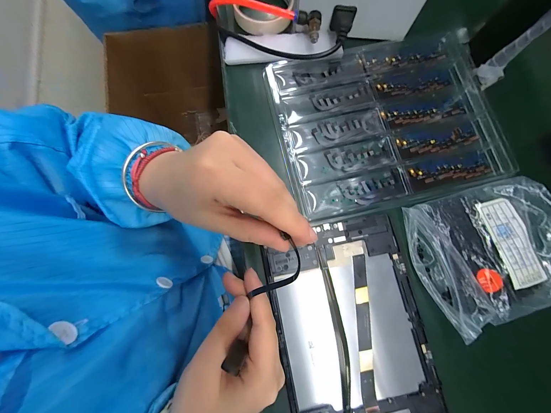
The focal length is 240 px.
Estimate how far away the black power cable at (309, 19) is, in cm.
32.2
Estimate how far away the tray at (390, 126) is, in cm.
31.7
